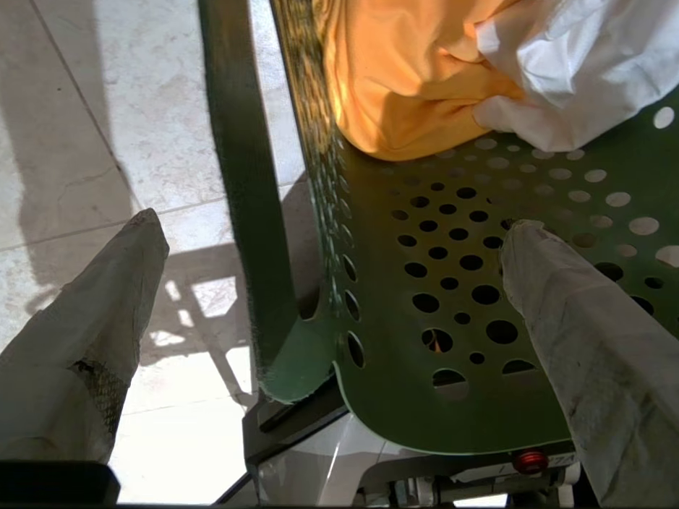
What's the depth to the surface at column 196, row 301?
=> 24in
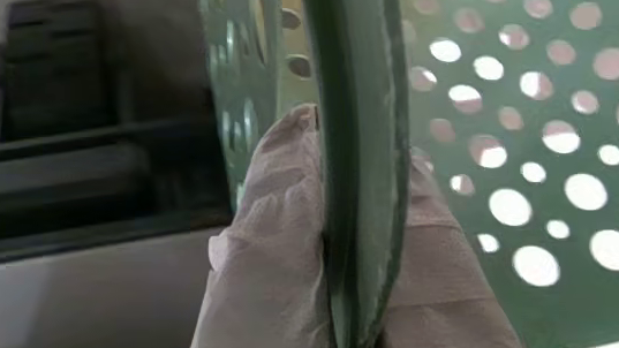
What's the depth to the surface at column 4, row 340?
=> 14in
